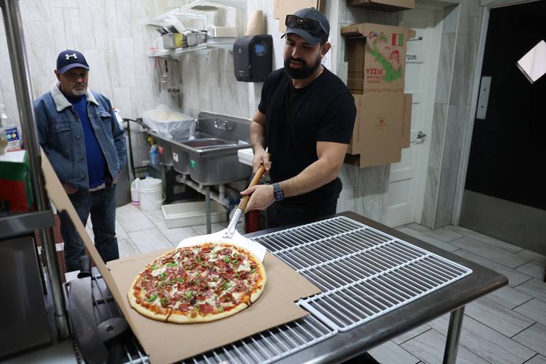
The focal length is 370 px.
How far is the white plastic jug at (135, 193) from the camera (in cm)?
446.9
